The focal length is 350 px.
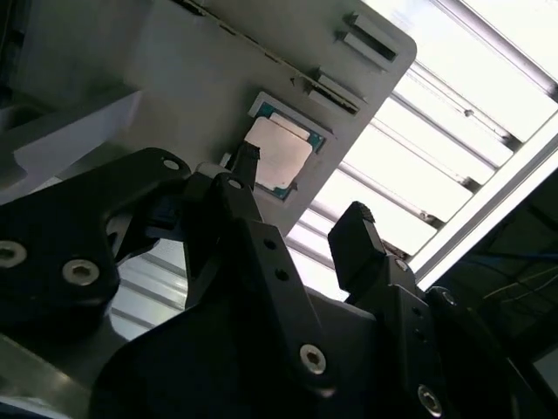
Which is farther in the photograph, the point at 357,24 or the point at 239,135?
the point at 239,135

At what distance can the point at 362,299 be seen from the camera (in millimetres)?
111

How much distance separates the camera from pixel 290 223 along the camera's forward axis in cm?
27.5

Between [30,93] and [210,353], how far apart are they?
0.25 m

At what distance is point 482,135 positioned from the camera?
248 mm

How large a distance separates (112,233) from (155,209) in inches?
0.71

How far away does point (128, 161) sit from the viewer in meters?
0.10

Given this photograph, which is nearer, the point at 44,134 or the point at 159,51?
the point at 44,134

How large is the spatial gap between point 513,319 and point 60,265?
68.50 inches

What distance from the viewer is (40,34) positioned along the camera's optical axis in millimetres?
213

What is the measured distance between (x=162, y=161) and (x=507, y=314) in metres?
1.67

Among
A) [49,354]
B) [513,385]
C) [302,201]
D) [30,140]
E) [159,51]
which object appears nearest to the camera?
[49,354]

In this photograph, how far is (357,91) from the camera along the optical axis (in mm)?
225

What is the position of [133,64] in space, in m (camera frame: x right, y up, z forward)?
(-0.093, 0.092, 0.220)

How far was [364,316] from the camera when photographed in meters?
0.09

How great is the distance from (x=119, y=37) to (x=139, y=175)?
0.16 metres

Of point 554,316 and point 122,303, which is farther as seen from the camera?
point 554,316

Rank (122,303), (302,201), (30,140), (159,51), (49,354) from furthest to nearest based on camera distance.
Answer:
(122,303) → (302,201) → (159,51) → (30,140) → (49,354)

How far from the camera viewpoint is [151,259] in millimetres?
303

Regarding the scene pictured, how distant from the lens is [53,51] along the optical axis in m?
0.22

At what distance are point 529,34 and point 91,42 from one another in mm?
277

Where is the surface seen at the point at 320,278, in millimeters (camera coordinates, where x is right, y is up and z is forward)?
(38, -65, 311)

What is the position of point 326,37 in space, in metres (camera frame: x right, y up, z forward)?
(0.030, 0.104, 0.212)
